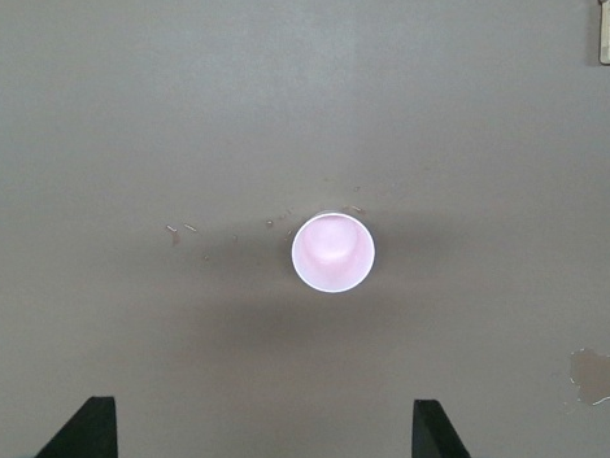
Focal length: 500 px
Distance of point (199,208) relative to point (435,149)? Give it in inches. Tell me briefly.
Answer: 10.2 inches or so.
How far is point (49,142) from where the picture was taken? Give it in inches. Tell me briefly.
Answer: It's 20.7 inches away.
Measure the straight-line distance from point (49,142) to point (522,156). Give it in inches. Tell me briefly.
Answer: roughly 19.7 inches
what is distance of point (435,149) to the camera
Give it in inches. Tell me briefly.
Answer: 20.9 inches or so.
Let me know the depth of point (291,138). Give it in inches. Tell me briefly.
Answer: The depth is 20.8 inches.
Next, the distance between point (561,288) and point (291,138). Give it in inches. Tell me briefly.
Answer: About 13.5 inches apart.
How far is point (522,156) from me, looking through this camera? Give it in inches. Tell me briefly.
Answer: 21.0 inches or so.
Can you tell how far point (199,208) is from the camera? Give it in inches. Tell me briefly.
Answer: 21.3 inches, roughly.
